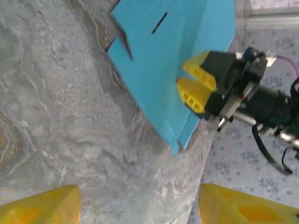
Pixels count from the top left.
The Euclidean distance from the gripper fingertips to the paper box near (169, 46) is 0.24 m.
